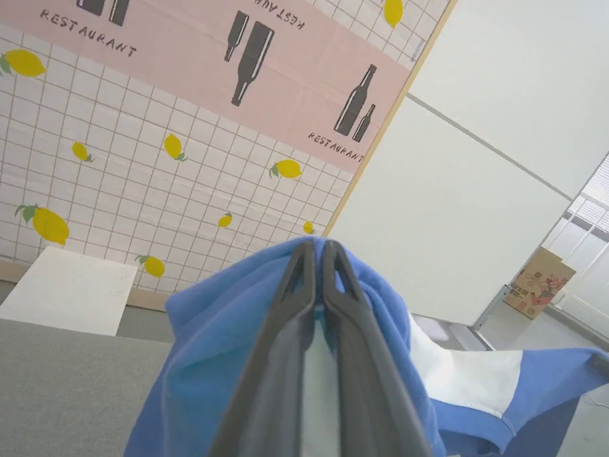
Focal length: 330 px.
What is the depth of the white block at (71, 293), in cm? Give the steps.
Physical span: about 22.5 cm
Endpoints: (20, 280), (124, 307)
Span in pixels = sqrt((124 - 20)^2 + (307 - 280)^2) = 107 px
Distance from the camera = focal length * physical span / span in pixels = 330 * 22.5 / 107 = 69.4 cm
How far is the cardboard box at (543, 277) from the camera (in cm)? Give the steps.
Physical span: about 55.5 cm
Endpoints: (518, 311), (559, 257)
Span in pixels = sqrt((559 - 518)^2 + (311 - 257)^2) = 68 px
Distance from the camera = focal length * physical span / span in pixels = 330 * 55.5 / 68 = 269.3 cm
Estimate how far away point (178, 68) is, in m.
0.697
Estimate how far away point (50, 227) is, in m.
0.785
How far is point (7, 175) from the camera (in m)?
0.707
